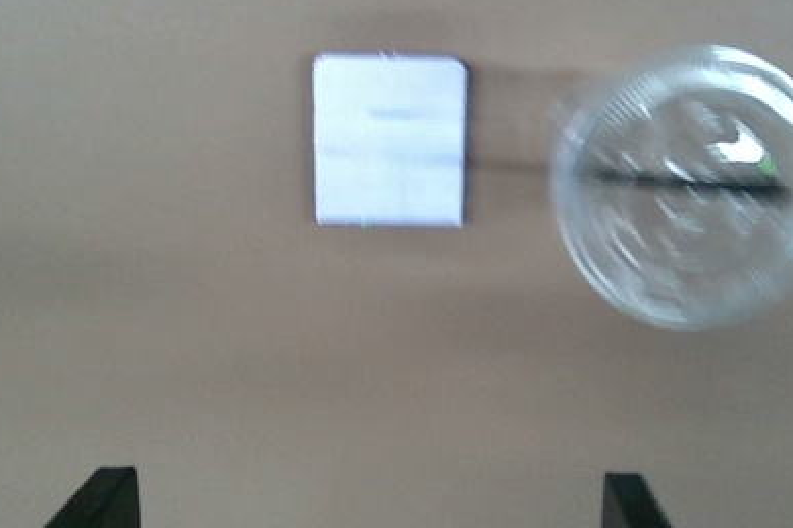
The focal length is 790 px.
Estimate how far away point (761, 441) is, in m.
0.459
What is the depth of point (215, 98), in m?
0.400
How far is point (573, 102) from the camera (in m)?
0.408
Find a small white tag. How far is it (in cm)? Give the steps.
Location: (388, 111)
Edges: (389, 56), (389, 225)
Apparent span = 225 - 56 = 169 px
Actual span ≈ 8.5 cm
Distance from the camera = focal length * actual span / apparent span = 790 * 8.5 / 169 = 39.7 cm
